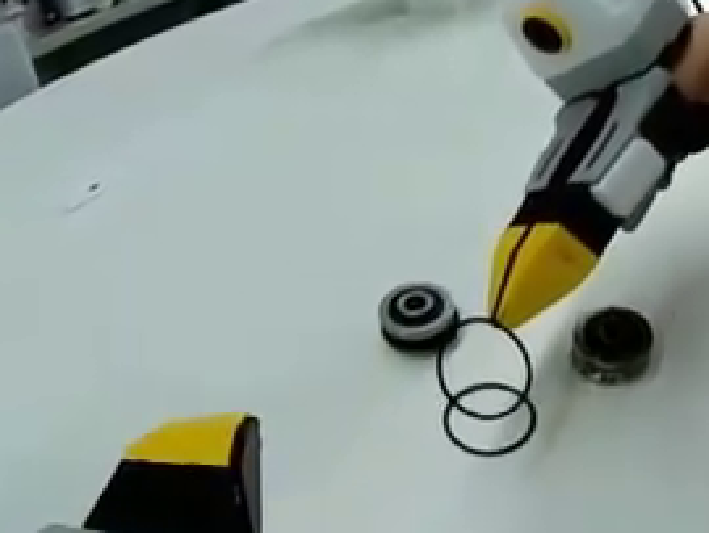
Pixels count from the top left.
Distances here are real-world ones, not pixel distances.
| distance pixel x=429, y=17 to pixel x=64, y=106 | 25.5in |
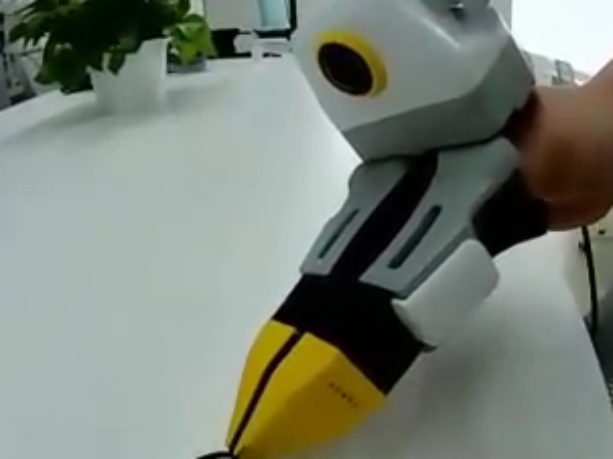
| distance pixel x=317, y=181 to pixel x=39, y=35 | 22.0in |
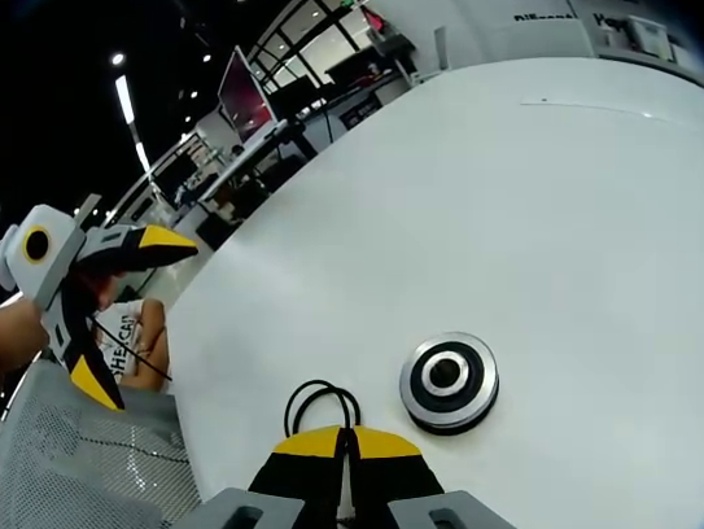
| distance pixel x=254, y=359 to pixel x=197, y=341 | 5.4in |
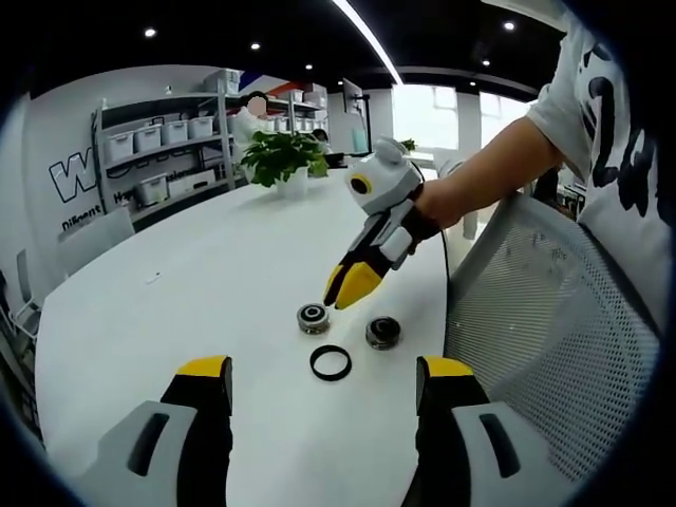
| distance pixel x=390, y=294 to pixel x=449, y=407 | 11.0in |
